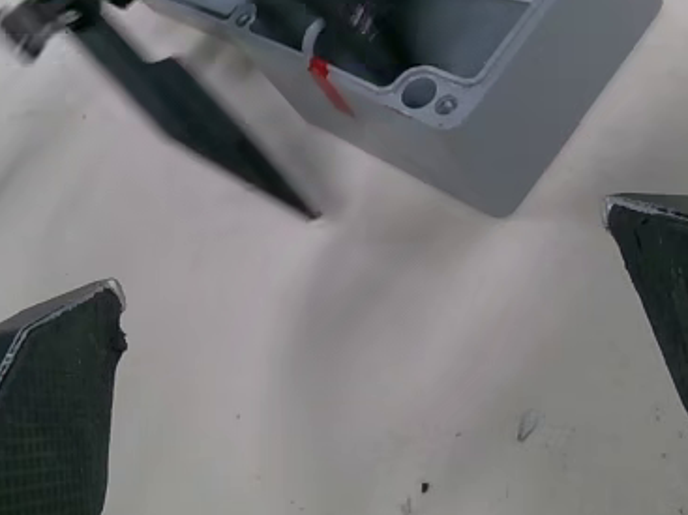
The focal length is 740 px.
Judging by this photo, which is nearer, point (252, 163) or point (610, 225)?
point (610, 225)

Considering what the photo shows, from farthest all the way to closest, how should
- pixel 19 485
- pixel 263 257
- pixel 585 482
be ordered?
pixel 263 257 > pixel 585 482 > pixel 19 485

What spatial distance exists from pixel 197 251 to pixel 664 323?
5.46 inches

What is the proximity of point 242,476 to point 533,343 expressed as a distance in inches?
2.85

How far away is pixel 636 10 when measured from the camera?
0.170 meters

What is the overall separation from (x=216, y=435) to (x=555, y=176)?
0.101 metres

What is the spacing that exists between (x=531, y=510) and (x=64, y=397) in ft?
0.311

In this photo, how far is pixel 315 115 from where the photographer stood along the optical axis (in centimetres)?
19.8

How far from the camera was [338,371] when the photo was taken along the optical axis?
0.569 feet

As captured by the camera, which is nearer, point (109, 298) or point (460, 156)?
point (109, 298)

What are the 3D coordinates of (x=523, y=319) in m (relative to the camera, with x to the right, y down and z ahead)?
(0.038, 0.013, 0.161)

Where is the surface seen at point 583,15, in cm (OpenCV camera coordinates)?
(5.0, -5.0, 15.2)

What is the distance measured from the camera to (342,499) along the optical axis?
0.161 m

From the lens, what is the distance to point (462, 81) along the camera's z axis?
0.140m

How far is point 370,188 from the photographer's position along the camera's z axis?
0.194m

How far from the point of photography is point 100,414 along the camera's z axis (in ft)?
0.306

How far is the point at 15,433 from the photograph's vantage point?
7.3cm

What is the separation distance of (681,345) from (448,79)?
0.233 ft

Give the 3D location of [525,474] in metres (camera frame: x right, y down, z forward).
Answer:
(0.035, 0.042, 0.147)

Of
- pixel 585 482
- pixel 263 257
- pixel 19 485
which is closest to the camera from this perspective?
pixel 19 485

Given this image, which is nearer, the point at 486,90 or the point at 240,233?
the point at 486,90

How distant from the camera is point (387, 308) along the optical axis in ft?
0.576

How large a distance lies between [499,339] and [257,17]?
0.304 ft
